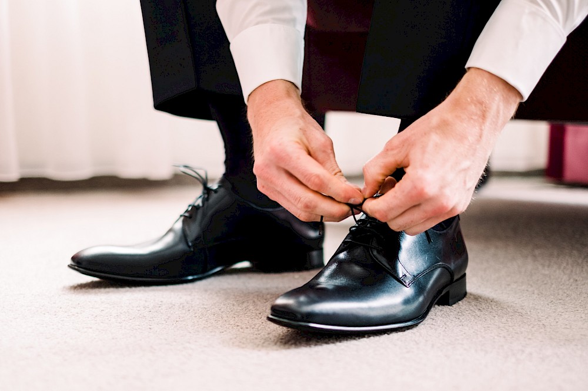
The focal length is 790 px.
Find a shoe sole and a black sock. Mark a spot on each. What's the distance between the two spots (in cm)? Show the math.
Shoe sole: at (309, 264), depth ≈ 96.8 cm
Black sock: at (238, 147), depth ≈ 94.0 cm
Difference in the image plane ≈ 16.4 cm
Depth difference = 96.8 - 94.0 = 2.8 cm
Distance = √(difference in the image plane² + depth difference²) = √(16.4² + 2.8²) = 16.6 cm
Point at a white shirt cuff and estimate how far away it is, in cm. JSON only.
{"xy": [268, 56], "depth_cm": 79.8}
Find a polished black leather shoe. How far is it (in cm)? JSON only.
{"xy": [211, 242], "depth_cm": 92.8}
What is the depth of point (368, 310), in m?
0.728
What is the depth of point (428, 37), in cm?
75.0
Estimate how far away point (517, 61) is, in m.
0.715
